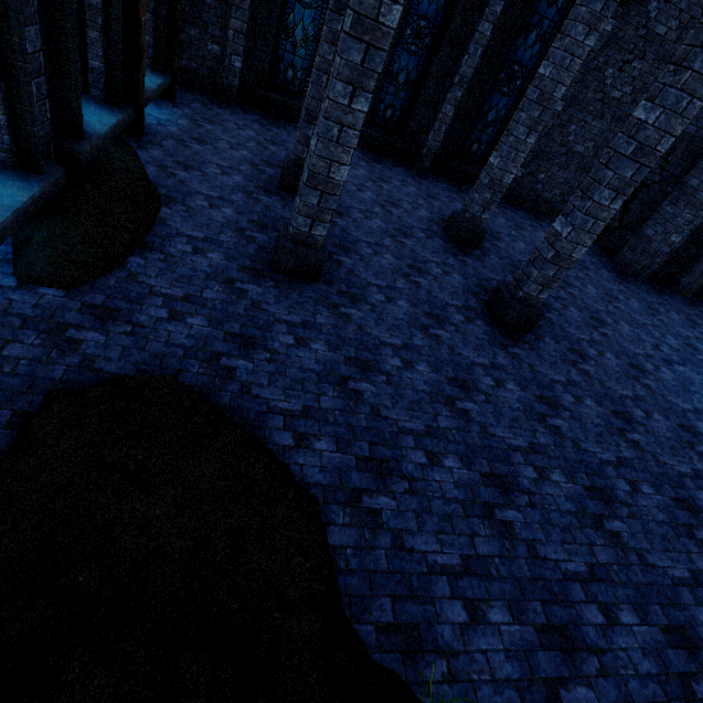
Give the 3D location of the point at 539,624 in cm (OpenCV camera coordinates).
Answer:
(165, 240, 357)

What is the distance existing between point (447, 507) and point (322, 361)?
2175 millimetres

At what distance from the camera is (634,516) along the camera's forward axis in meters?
5.01

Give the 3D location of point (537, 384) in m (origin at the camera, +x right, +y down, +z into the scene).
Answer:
(2.88, 0.53, 6.42)

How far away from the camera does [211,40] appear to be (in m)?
10.5

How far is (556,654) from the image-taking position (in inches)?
135

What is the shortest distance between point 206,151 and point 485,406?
7404 mm

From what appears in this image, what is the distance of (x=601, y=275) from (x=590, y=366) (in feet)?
18.6

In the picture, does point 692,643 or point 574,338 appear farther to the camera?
point 574,338

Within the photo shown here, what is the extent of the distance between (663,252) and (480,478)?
1169cm

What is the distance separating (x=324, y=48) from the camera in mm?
6925

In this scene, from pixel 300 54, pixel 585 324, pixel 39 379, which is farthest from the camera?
pixel 300 54

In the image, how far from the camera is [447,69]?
11657 millimetres

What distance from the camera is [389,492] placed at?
4011mm

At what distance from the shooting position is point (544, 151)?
1323 cm

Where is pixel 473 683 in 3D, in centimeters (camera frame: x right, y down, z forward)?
(91, 250, 304)

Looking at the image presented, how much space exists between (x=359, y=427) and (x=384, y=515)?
1005 millimetres

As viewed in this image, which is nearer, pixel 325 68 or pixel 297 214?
pixel 297 214

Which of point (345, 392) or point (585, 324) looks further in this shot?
point (585, 324)

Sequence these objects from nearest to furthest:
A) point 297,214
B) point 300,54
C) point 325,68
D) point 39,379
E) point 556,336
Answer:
point 39,379
point 297,214
point 325,68
point 556,336
point 300,54

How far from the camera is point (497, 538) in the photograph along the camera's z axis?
4.07 metres

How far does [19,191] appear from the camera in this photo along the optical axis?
4371 millimetres

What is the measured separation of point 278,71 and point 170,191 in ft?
22.9
